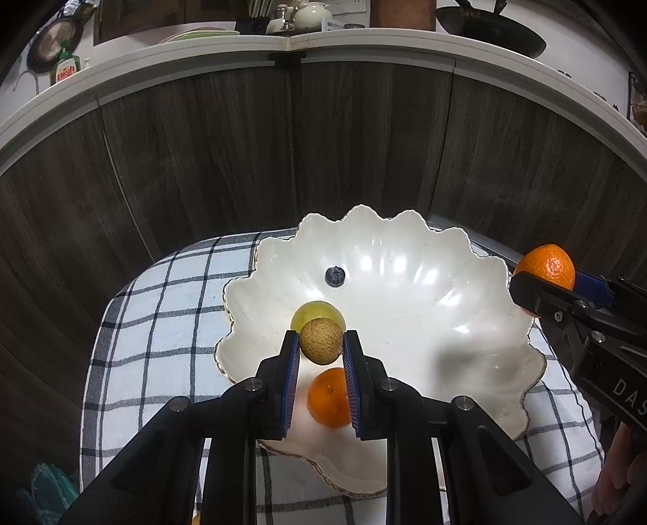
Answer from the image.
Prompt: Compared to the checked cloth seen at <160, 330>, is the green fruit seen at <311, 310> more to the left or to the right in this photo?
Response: Right.

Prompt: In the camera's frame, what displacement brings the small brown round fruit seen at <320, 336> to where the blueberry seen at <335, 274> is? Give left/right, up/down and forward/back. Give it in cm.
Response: 1.7 centimeters to the right, 2.9 centimeters up and 16.3 centimeters forward.

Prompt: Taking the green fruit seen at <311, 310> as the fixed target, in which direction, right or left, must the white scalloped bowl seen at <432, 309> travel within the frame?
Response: Left.

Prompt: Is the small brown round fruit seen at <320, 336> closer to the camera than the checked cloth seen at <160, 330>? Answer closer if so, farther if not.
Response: Closer.

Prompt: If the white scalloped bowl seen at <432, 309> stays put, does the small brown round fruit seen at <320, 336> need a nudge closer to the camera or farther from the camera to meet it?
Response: Farther.

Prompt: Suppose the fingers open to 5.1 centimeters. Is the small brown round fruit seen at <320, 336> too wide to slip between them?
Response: No.

